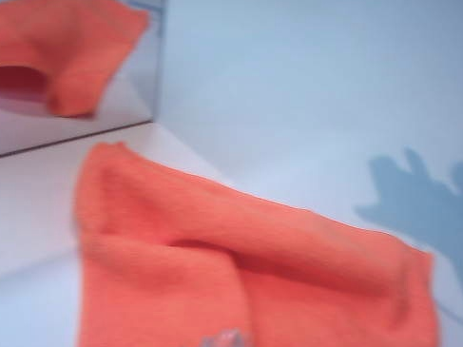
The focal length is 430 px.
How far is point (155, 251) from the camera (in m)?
0.277
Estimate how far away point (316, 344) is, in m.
0.276
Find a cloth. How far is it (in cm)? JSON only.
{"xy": [189, 258], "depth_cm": 28.1}
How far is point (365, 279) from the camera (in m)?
0.310
